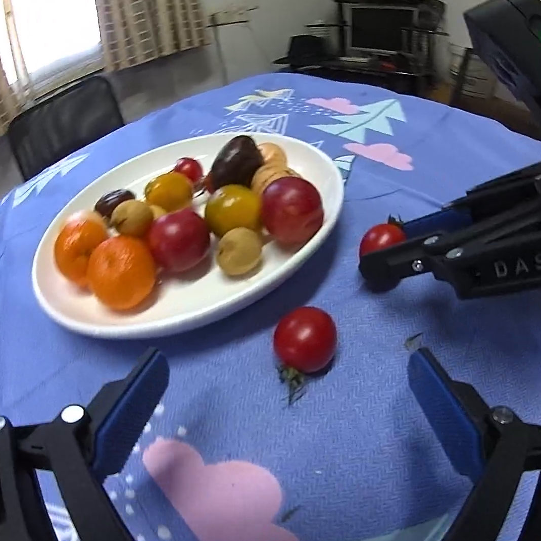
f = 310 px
To reach the loose tomato at (304, 339) in this image, which way should the monitor go vertically? -> down
Is the white plate at (165, 328) to the left or right of the loose tomato at (304, 339) in the image? -> left
For a robot that picked up the white plate at (165, 328), which way would it carry it to reach the monitor, left or right in the frame? -> right
Measured from the camera, is the monitor closer or farther than the loose tomato at (304, 339)? -> farther
